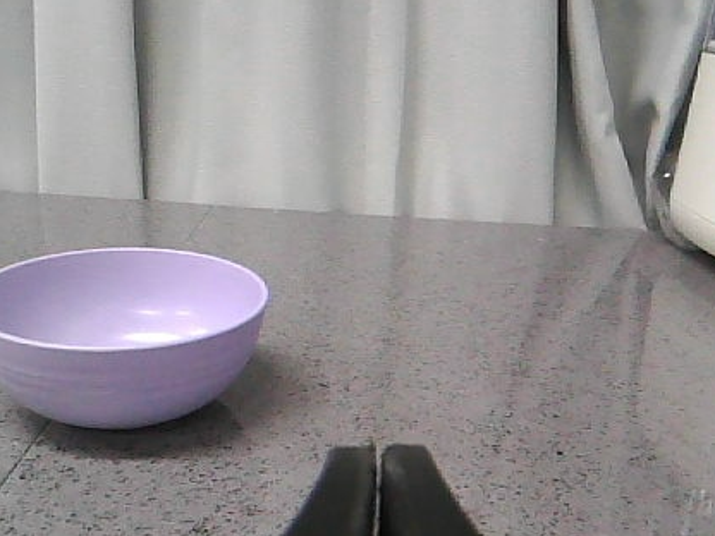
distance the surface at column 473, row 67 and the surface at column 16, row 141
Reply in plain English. Just about 41.7 cm.
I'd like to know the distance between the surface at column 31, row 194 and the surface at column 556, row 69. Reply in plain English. Approximately 48.2 cm.
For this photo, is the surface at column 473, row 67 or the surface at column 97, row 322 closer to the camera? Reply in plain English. It's the surface at column 97, row 322.
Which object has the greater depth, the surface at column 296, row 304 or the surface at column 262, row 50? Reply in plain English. The surface at column 262, row 50 is further.
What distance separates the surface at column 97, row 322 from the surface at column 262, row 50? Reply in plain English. Close to 38.7 cm.
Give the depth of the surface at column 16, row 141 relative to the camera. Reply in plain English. Looks like 78.8 cm.
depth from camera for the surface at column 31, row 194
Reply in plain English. 78.4 cm or so.
